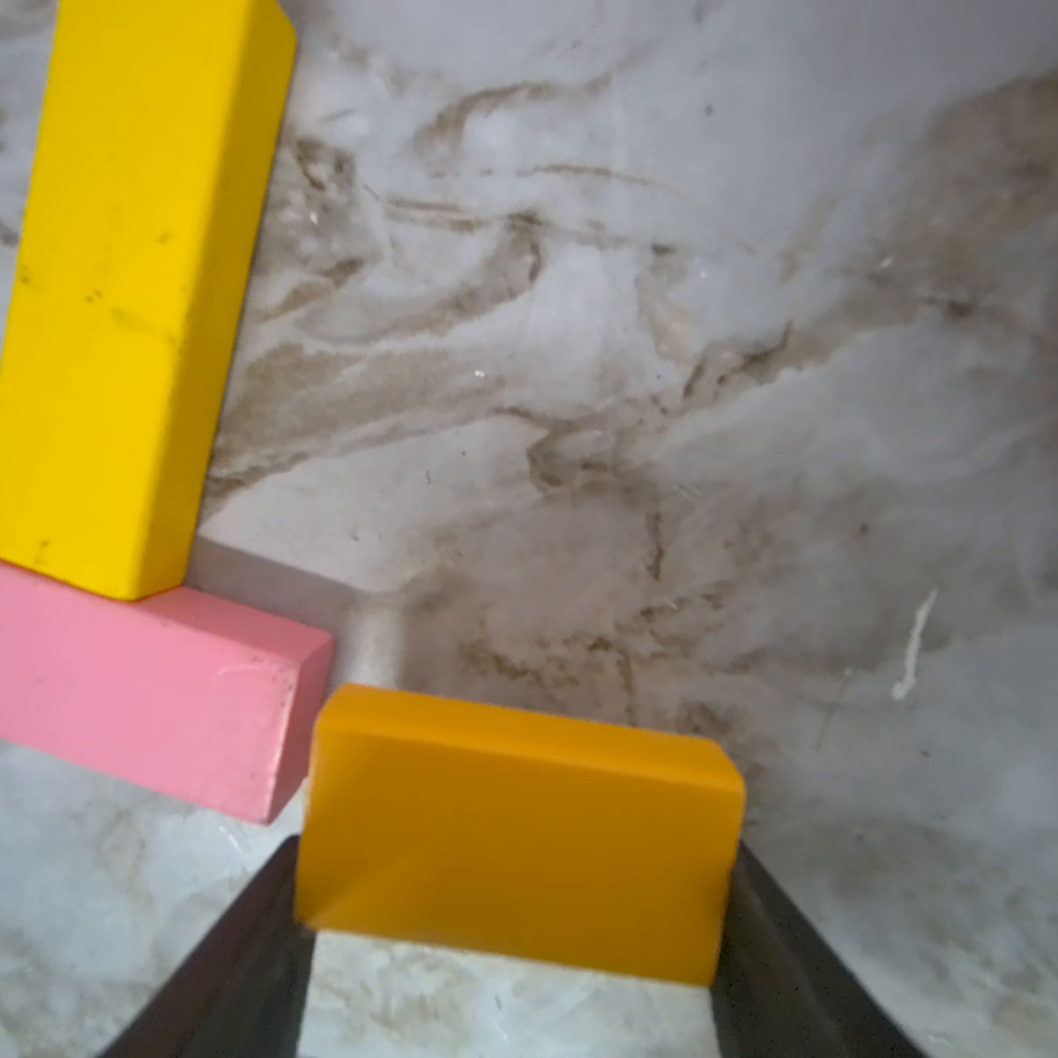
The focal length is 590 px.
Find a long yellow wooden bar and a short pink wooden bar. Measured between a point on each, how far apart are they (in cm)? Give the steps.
Long yellow wooden bar: pixel (136, 292), depth ≈ 9.0 cm
Short pink wooden bar: pixel (116, 677), depth ≈ 9.7 cm
Gap across the image ≈ 5.7 cm
Depth gap = 9.7 − 9.0 = 0.7 cm
Straight-line distance = √(gap across the image² + depth gap²) = √(5.7² + 0.7²) = 5.7 cm
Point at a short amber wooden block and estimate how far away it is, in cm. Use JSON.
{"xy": [517, 825], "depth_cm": 7.8}
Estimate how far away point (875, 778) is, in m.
0.102
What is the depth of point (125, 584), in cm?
9.5
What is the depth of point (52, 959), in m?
0.122
